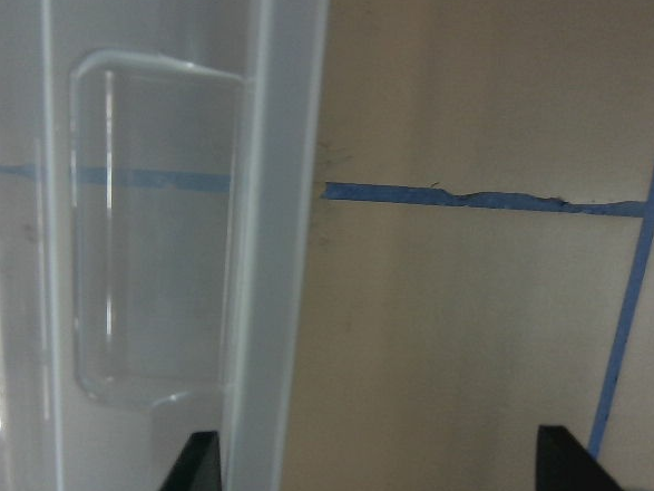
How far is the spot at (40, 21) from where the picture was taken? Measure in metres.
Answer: 0.276 m
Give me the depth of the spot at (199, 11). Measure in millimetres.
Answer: 278 mm
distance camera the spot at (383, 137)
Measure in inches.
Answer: 11.8 in
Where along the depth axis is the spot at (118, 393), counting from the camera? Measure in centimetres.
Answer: 33.3 cm
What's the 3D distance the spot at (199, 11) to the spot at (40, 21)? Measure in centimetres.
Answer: 8.3 cm
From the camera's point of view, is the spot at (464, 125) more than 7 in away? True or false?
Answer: True
